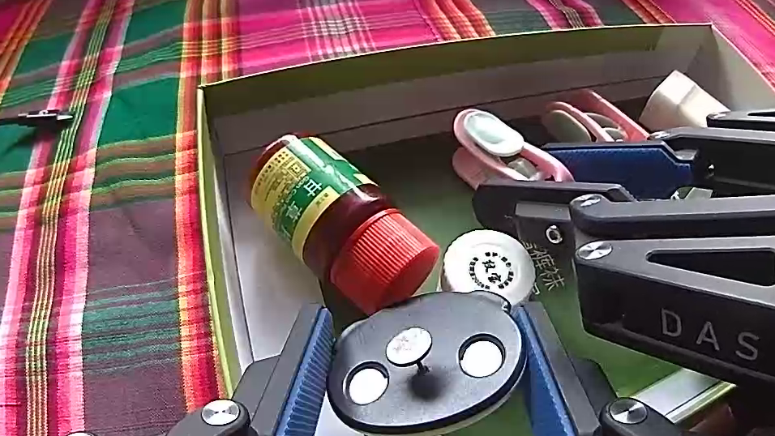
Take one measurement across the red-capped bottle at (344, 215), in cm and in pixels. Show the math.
Real size ≈ 2.9 cm
Opposite edges: (301, 258), (375, 185)
Apparent size = √((375 − 301)² + (258 − 185)²) = 104 px
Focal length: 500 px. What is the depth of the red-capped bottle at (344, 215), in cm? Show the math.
Distance from the camera = focal length × real size ÷ apparent size = 500 × 2.9 ÷ 104 = 13.9 cm
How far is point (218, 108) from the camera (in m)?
0.164
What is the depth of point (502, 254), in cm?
14.0
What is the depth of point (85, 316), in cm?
13.5
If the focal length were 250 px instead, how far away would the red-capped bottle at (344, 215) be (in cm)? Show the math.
Distance from the camera = focal length × real size ÷ apparent size = 250 × 2.9 ÷ 104 = 7.0 cm
